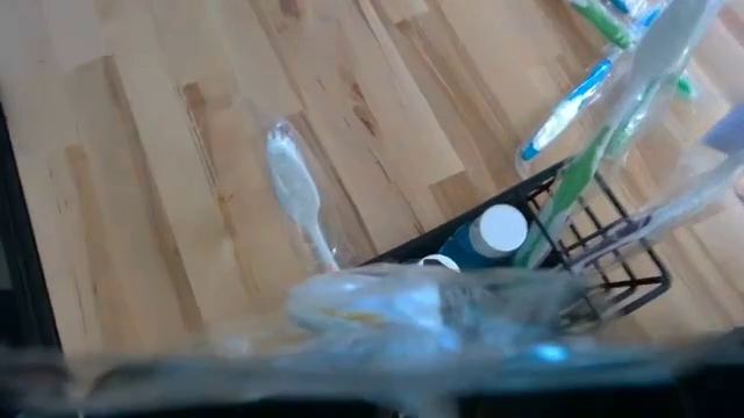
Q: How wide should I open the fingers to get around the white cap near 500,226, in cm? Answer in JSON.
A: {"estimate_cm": 2.6}
